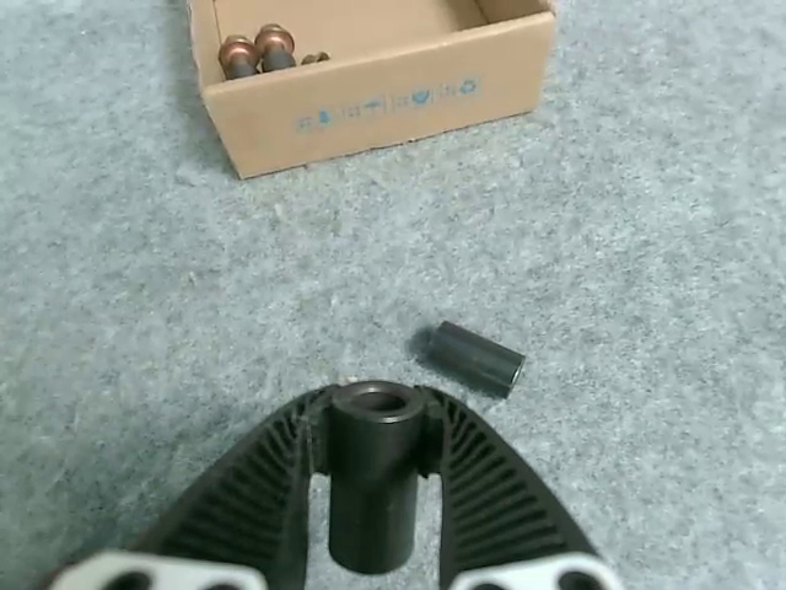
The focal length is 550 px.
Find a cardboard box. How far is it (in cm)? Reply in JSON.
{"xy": [380, 100], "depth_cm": 24.5}
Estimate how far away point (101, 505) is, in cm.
19.4
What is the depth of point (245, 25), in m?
0.323
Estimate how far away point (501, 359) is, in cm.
19.8
